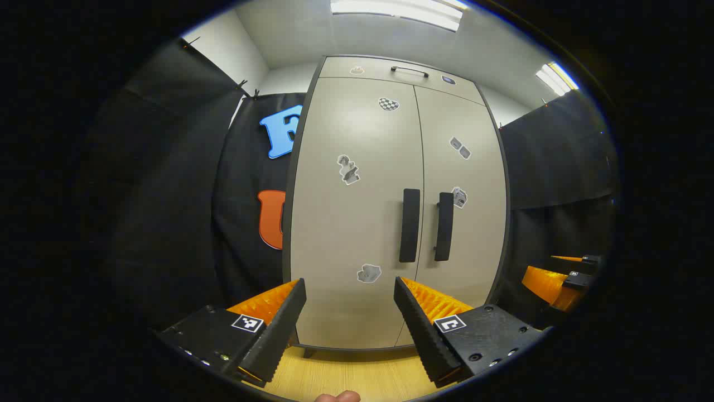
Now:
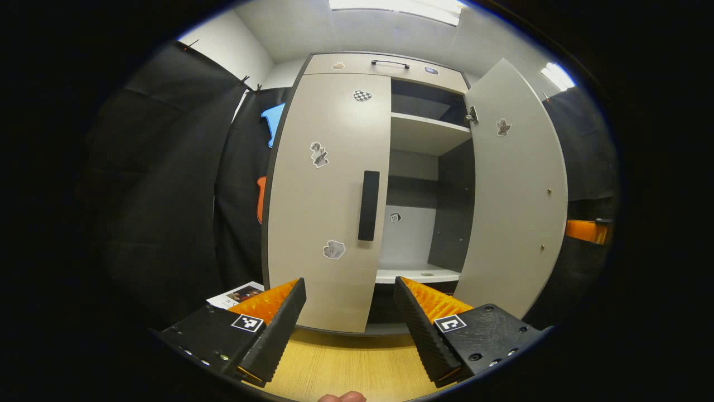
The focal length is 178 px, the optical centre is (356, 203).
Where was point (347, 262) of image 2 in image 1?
[384, 285]
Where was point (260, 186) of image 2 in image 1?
[262, 200]
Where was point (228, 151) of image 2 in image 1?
[225, 161]
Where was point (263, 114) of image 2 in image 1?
[262, 122]
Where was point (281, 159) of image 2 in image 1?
[302, 173]
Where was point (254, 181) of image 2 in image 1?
[254, 195]
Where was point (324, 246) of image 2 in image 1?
[359, 271]
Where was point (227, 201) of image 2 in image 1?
[225, 216]
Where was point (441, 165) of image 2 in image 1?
hidden
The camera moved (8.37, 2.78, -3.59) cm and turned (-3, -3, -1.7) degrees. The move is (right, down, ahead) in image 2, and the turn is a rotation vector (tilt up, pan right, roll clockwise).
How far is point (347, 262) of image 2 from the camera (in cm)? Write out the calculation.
Same point in image 1: (384, 285)
Lens distortion: too large to triangulate
Estimated depth: about 35.9 cm
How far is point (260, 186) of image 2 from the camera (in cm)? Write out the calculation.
Same point in image 1: (262, 200)
Lens distortion: too large to triangulate
Estimated depth: about 79.5 cm
